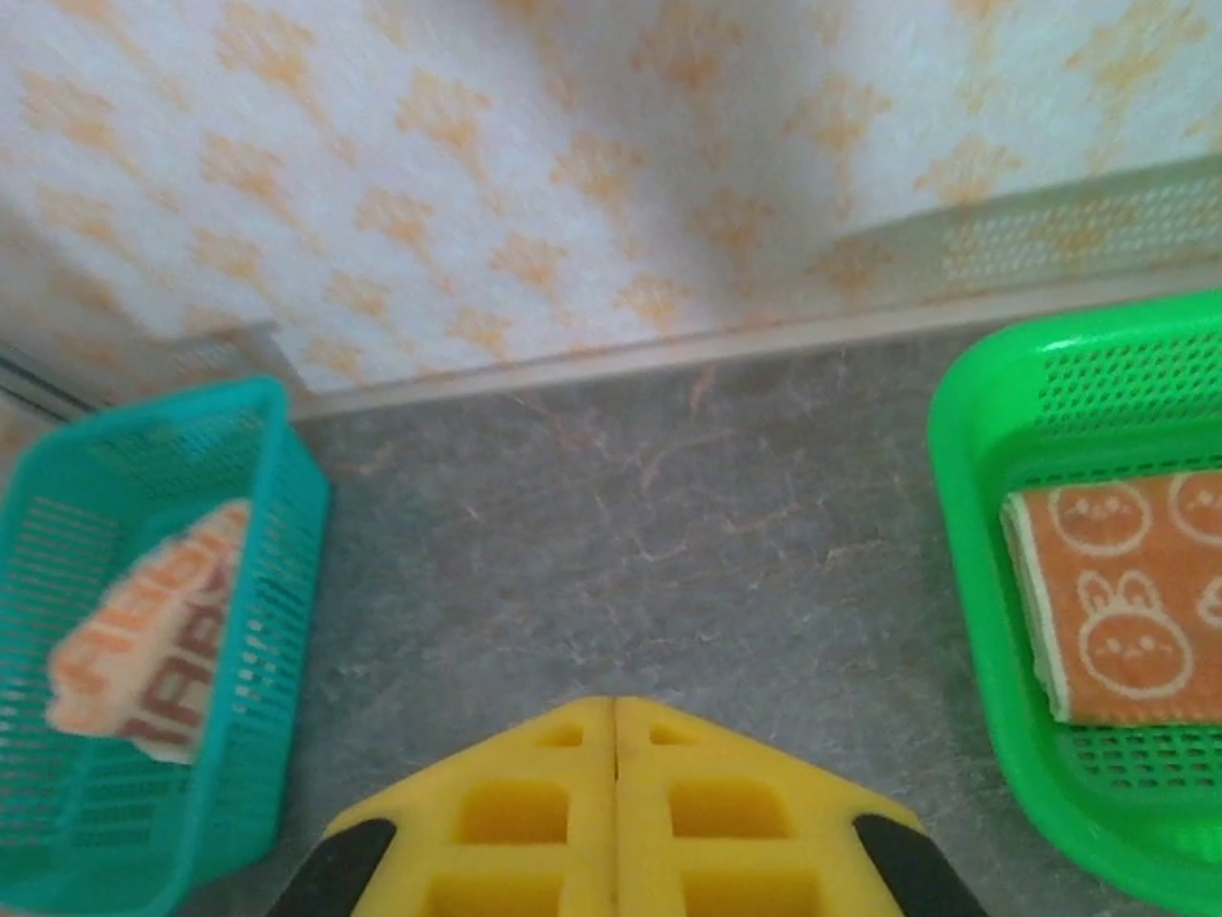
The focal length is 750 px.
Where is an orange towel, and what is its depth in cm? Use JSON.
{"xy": [1117, 562], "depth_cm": 39.2}
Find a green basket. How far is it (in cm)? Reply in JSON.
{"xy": [1104, 392], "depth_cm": 40.8}
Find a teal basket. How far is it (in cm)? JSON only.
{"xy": [107, 830], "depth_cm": 53.2}
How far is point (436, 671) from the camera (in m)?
0.512
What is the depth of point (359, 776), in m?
0.494
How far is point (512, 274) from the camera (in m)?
0.539
